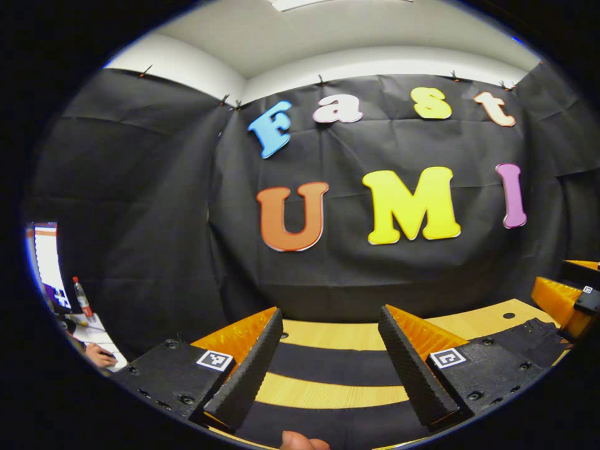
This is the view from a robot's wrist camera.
Prompt: Could you work out the distance between the point at x=425, y=272 and the light wooden table at x=334, y=334? Use a full sentence.
Response: distance from the point at x=425, y=272 to the light wooden table at x=334, y=334 is roughly 35.7 cm

Prompt: Need depth of the light wooden table at x=334, y=334 from the camera. Use a full sentence.
Response: Looking through the camera, the light wooden table at x=334, y=334 is about 52.3 cm away.

Prompt: The point at x=242, y=289 vs the point at x=425, y=272: is the first one farther from the camera? (yes/no)
Response: yes

